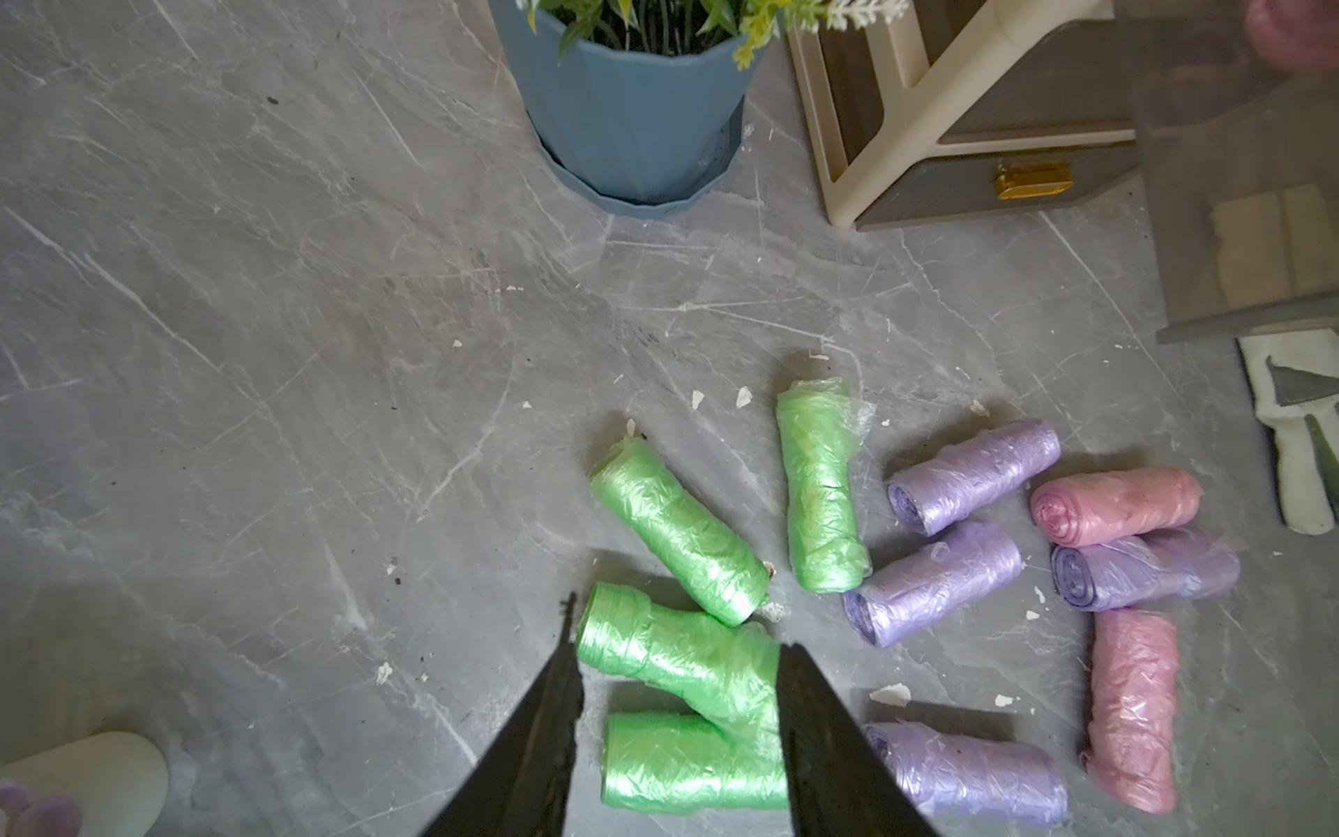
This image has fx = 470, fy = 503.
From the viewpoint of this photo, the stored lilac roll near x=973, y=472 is 0.271 m away.
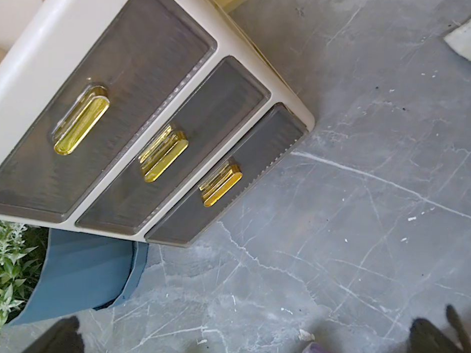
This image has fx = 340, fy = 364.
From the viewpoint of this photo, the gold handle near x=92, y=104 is 0.202 m away.
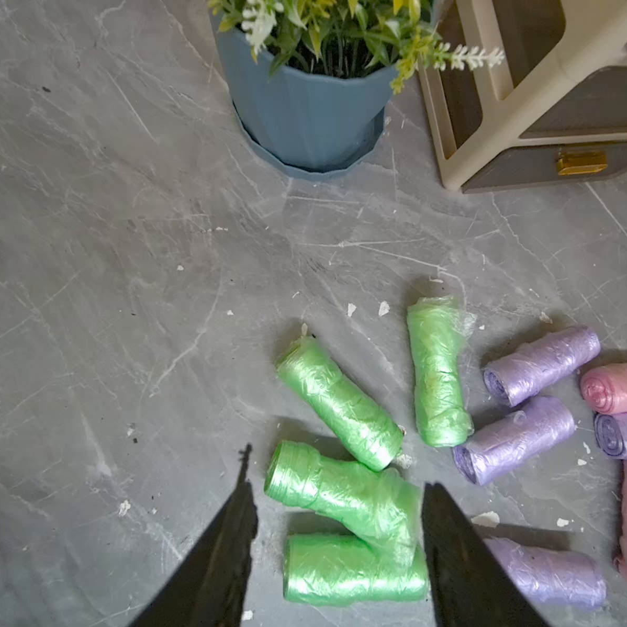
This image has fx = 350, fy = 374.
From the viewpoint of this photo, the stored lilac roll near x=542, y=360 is 0.295 m away.
